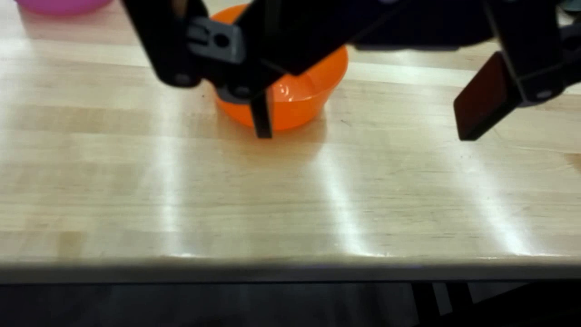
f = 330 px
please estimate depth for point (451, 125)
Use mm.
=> Looks like 353 mm.
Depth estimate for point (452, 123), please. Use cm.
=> Approximately 35.5 cm.
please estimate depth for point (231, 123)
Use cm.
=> 31.8 cm from the camera.
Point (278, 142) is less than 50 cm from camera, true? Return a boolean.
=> True
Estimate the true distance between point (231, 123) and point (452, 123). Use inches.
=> About 9.1 in.
